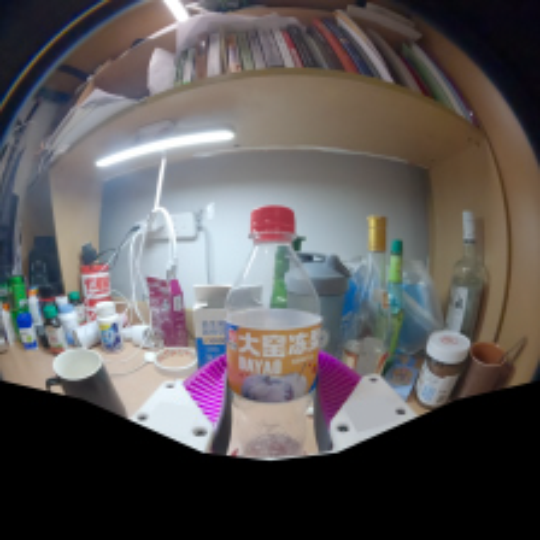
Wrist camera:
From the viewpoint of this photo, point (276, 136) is 0.378m away.
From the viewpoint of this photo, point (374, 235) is 0.268m away.
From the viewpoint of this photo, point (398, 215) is 0.501m away.
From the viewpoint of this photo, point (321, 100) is 0.233m away.
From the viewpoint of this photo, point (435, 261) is 0.442m away.
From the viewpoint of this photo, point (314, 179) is 0.521m away.
